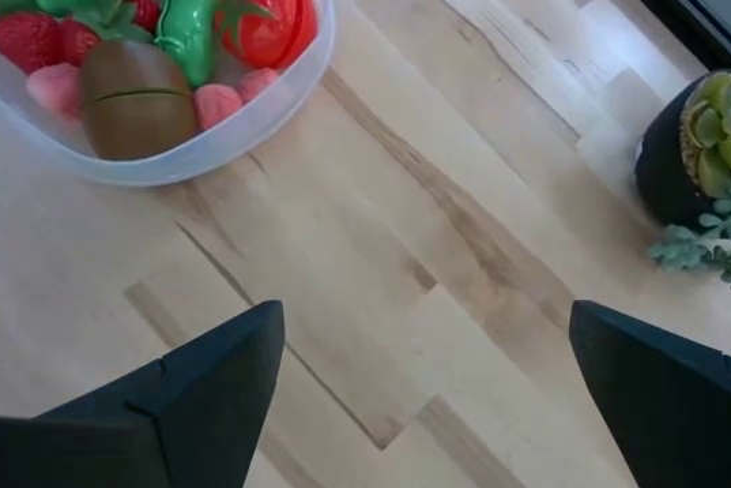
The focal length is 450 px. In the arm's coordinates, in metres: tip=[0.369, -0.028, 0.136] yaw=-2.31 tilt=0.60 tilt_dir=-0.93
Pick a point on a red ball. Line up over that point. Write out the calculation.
Red ball: pixel (271, 27)
Spot straight below the gripper: (384, 336)
Offset right in the picture ~ -0.066 m
Offset up in the picture ~ 0.155 m
Picture right, in the arm's axes = (cos(yaw), sin(yaw)) = (cos(-2.31), sin(-2.31)) = (-0.674, -0.739)
Picture up, in the arm's axes = (-sin(yaw), cos(yaw)) = (0.739, -0.674)
Move = offset right * picture right + offset up * picture up = -0.066 * (-0.674, -0.739) + 0.155 * (0.739, -0.674) = (0.159, -0.056) m
New position = tip + move = (0.369, -0.028) + (0.159, -0.056) = (0.528, -0.084) m
Distance to move = sqrt(0.159**2 + (-0.056)**2) = 0.169 m
Lined up already (within 0.02 m)? 0.169 >= 0.02, so no
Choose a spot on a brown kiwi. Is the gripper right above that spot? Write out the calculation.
Brown kiwi: pixel (136, 100)
Spot straight below the gripper: (384, 336)
Offset right in the picture ~ -0.125 m
Offset up in the picture ~ 0.109 m
Picture right, in the arm's axes = (cos(yaw), sin(yaw)) = (cos(-2.31), sin(-2.31)) = (-0.674, -0.739)
Picture up, in the arm's axes = (-sin(yaw), cos(yaw)) = (0.739, -0.674)
Move = offset right * picture right + offset up * picture up = -0.125 * (-0.674, -0.739) + 0.109 * (0.739, -0.674) = (0.165, 0.019) m
New position = tip + move = (0.369, -0.028) + (0.165, 0.019) = (0.534, -0.009) m
Distance to move = sqrt(0.165**2 + 0.019**2) = 0.166 m
Lined up (within 0.02 m)? 0.166 >= 0.02, so no
